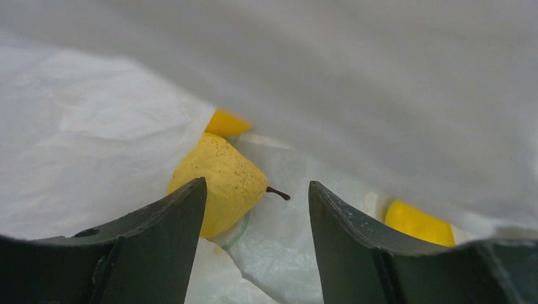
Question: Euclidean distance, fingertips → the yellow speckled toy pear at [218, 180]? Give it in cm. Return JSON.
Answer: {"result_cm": 3.5}

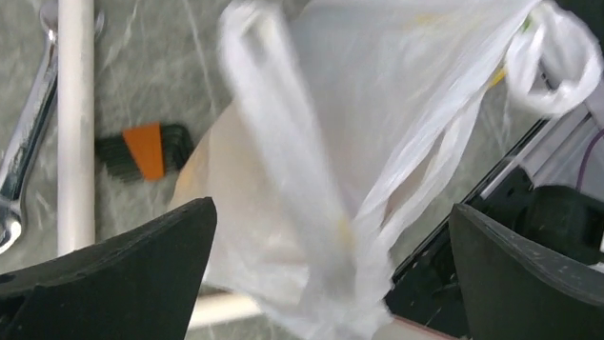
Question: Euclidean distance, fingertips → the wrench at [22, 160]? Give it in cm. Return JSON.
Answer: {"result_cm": 31.5}

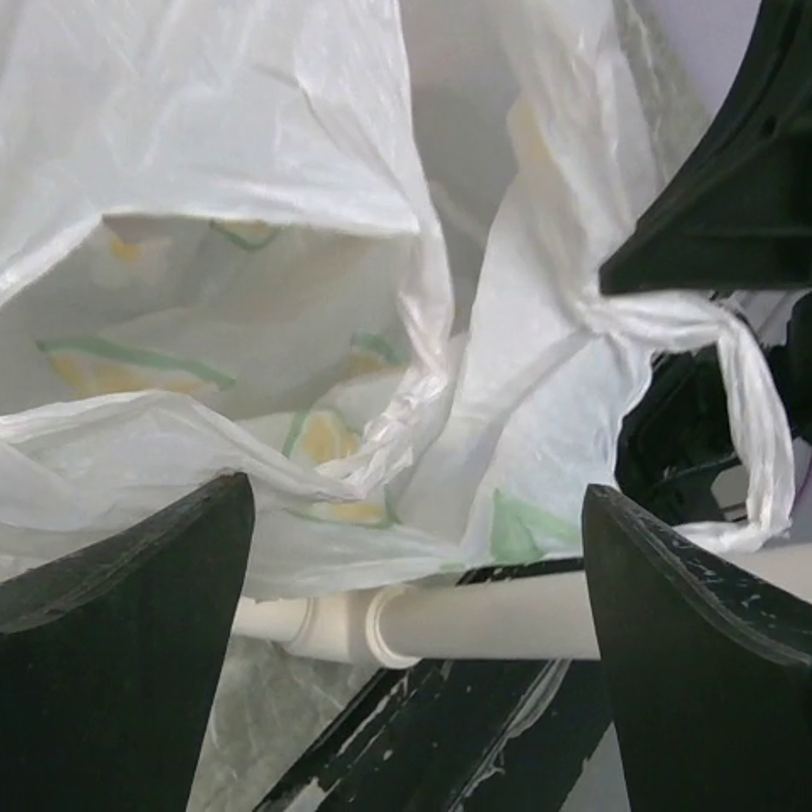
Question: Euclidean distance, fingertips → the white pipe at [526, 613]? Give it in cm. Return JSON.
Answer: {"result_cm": 10.3}

